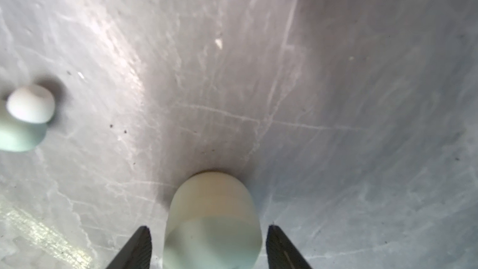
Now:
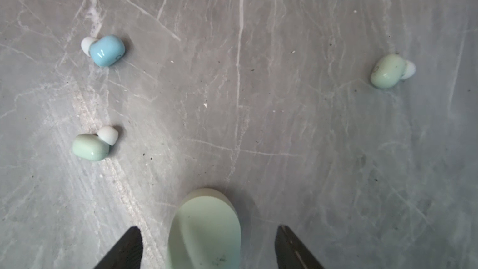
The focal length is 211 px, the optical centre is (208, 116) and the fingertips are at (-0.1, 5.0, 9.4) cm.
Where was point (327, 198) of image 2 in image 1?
[377, 177]
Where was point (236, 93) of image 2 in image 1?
[286, 19]
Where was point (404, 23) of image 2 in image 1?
out of view
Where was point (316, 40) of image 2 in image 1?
out of view
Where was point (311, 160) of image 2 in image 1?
[379, 136]
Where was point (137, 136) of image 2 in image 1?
[93, 98]
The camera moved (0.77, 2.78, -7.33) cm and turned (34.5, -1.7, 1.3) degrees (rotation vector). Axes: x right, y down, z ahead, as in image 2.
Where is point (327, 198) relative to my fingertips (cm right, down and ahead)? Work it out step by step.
Same point in image 1: (377, 177)
Lens distortion: small
Without the rotation = (377, 177) rotated by (-34.5, 1.7, -1.3) degrees = (483, 372)
Shift in y = 372 - 198 = 174 px
Pixels from centre = 372 - 116 = 256 px
Depth = (focal length * move down - pixels from centre * move ahead) / shift = (211 * 2.78 - 256 * (-7.33)) / 174 = (586.58 - (-1876.48)) / 174 = 2463.06 / 174 = 14.2 cm
Right of the camera ≈ 8.0 cm
Down from the camera ≈ 5.2 cm
From the fingertips = (right, down, depth) - fingertips = (8.0, 5.2, 14.2) - (-0.1, 5.0, 9.4) = (8.1, 0.2, 4.8) cm
Between the fingers? no
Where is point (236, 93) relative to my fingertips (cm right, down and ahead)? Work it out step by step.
Same point in image 1: (286, 19)
Lens distortion: small
Without the rotation = (286, 19) rotated by (-34.5, 1.7, -1.3) degrees = (286, 151)
Shift in y = 151 - 93 = 58 px
Pixels from centre = 151 - 116 = 35 px
Depth = (focal length * move down - pixels from centre * move ahead) / shift = (211 * 2.78 - 35 * (-7.33)) / 58 = (586.58 - (-256.55)) / 58 = 843.13 / 58 = 14.5 cm
Right of the camera = (x - centre x) * depth / focal length = (236 - 208) * 14.5 / 211 = 1.9 cm
Down from the camera = (y - centre y) * depth / focal length = (93 - 116) * 14.5 / 211 = -1.6 cm
From the fingertips = (right, down, depth) - fingertips = (1.9, -1.6, 14.5) - (-0.1, 5.0, 9.4) = (2.0, -6.6, 5.1) cm
Between the fingers? no
